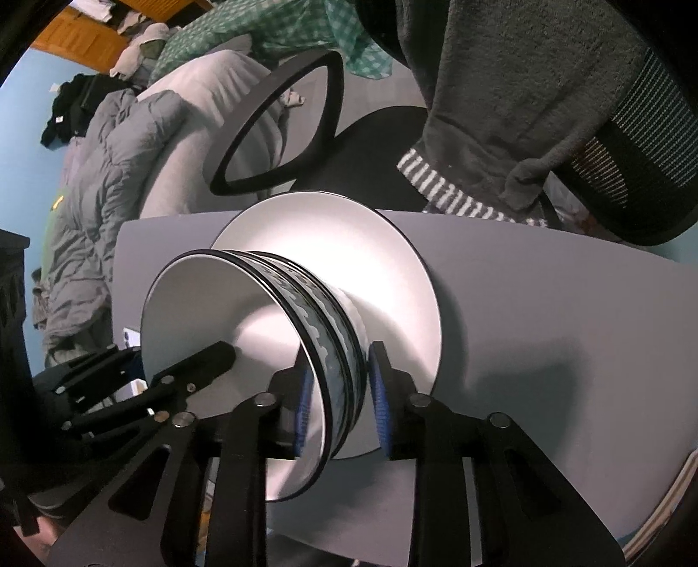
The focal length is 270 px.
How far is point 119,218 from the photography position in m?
0.584

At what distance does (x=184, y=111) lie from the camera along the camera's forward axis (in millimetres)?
533

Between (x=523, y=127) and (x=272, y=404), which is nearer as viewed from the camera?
(x=272, y=404)

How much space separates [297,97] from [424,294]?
107.7 cm

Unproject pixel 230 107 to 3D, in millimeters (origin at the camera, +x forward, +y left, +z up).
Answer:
(663, 337, 549)

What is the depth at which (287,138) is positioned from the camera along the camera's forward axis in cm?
92.1

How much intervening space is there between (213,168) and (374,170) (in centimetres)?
23.1

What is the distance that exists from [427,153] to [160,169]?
0.692 m

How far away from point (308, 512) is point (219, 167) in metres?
0.418

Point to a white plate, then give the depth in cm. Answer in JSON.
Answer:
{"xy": [375, 262], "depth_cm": 14.0}

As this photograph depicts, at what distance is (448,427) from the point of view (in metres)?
0.066

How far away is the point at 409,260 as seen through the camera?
127mm

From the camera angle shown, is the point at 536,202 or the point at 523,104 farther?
the point at 536,202

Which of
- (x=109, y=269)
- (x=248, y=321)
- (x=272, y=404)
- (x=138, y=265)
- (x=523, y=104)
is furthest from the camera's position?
(x=109, y=269)

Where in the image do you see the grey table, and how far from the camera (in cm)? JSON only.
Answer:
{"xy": [545, 314], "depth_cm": 13.6}

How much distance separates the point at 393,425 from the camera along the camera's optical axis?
0.073m

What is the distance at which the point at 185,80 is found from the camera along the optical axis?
1.895 feet

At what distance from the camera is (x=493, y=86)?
195 millimetres

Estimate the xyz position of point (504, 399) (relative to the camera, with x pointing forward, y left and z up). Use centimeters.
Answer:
(14.6, -11.1, -7.8)
